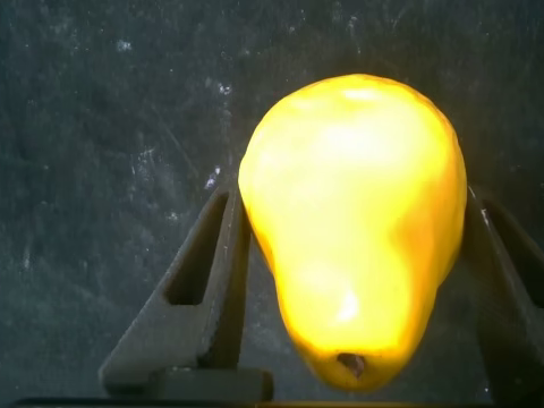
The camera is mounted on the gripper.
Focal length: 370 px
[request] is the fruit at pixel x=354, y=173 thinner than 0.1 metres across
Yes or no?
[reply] yes
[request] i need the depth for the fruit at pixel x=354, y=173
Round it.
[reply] approximately 0.09 metres
